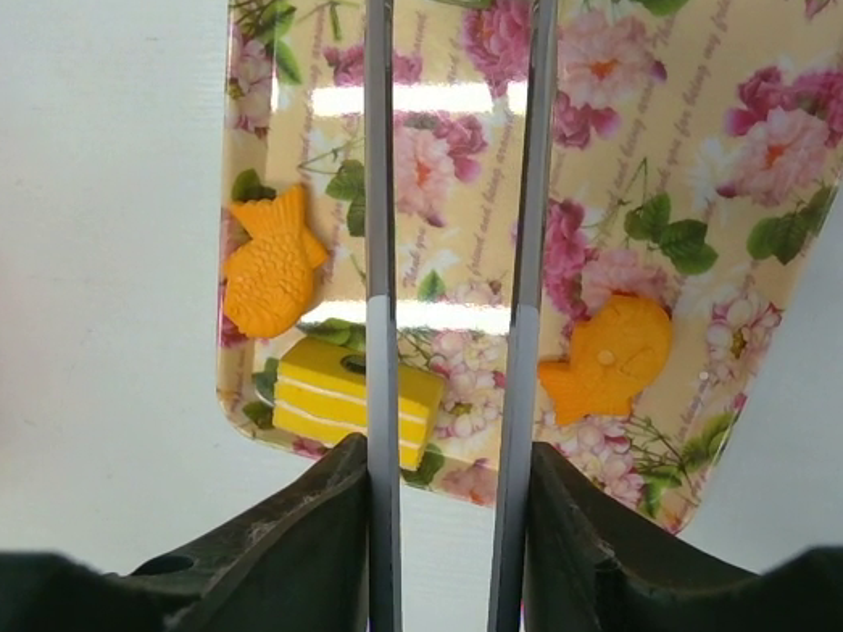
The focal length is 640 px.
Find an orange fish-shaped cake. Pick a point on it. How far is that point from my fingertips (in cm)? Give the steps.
Where the fingertips would meet: pixel (447, 447), depth ≈ 14.9 cm
Orange fish-shaped cake: pixel (618, 349), depth ≈ 23.3 cm
Forward = object depth − fingertip depth = 23.3 − 14.9 = 8.4 cm
Right of the fingertips ≈ 6.1 cm
Down from the fingertips ≈ -2.5 cm
Distance = √(forward² + right² + down²) = √(8.4² + 6.1² + (-2.5)²) = 10.7 cm
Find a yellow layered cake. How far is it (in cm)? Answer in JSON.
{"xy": [321, 379], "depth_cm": 25.1}
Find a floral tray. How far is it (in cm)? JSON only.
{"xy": [714, 105], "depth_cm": 21.2}
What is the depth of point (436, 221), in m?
0.244
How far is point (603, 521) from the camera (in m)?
0.089
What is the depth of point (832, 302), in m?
0.233
